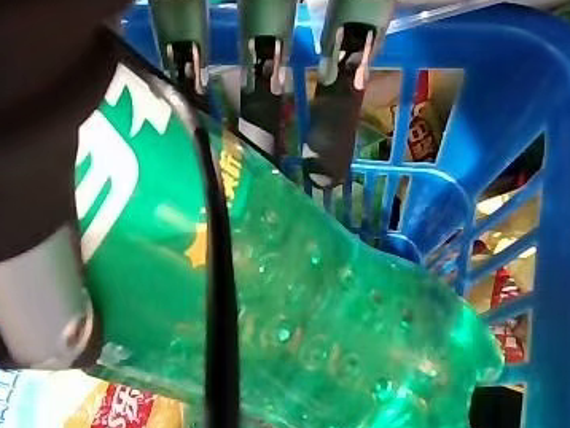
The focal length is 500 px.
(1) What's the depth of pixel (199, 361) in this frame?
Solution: 11.1 cm
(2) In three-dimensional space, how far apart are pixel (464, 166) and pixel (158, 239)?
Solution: 17.0 cm
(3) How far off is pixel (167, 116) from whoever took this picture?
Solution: 10.0 cm
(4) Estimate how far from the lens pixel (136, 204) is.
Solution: 9.4 cm
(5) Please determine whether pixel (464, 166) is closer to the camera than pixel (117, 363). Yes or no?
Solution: no
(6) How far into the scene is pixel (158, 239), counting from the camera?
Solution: 9.7 cm
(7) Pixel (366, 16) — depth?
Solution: 11.9 cm
